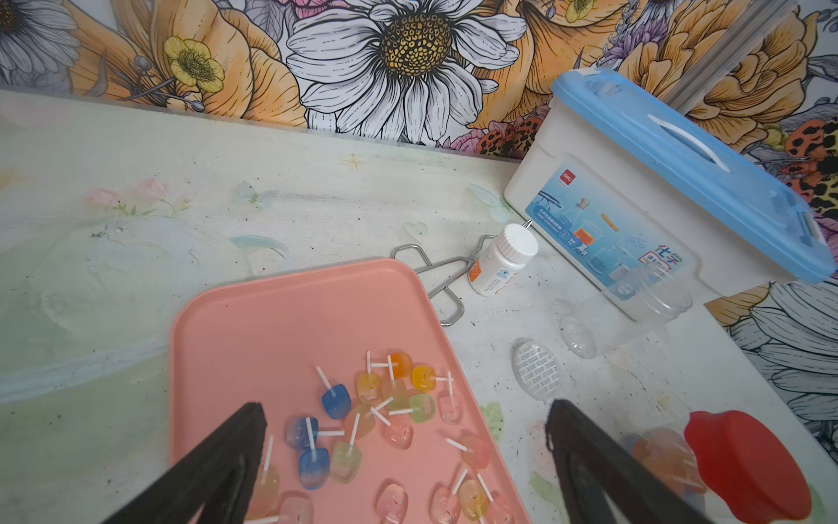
Q1. Once the photo is flipped left to right, which side of the frame holds the pink tray at [254, 333], left or right?
A1. right

Q2. When shrinking the frame from the left edge only, which survives the crop longest, the small white bottle at [513, 248] or the red lid at [749, 468]?
A2. the red lid

Q3. Suppose the red lid at [749, 468] stays put and the small white bottle at [513, 248] gets nudged toward it. Seen from the camera, does the small white bottle at [513, 248] slide left or right?
A3. right

